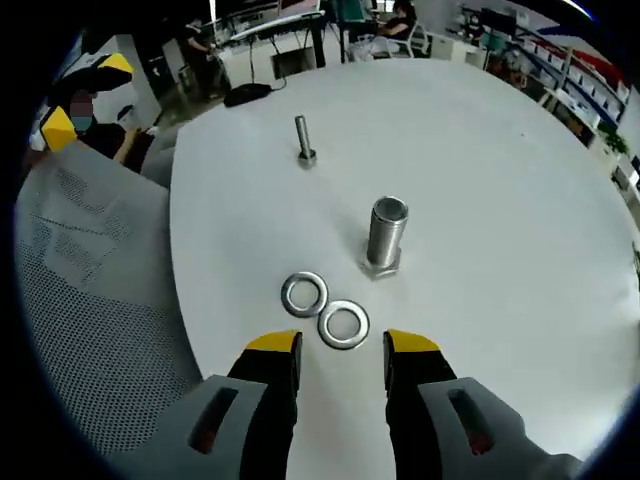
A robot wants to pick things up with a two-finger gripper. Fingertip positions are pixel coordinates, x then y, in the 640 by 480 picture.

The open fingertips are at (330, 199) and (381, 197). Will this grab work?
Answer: No

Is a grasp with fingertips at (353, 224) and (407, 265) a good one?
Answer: Yes

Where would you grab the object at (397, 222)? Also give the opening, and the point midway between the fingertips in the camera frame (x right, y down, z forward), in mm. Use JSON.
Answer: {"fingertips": [[349, 243], [416, 234]], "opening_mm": 44, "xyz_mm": [30, 0, 129]}

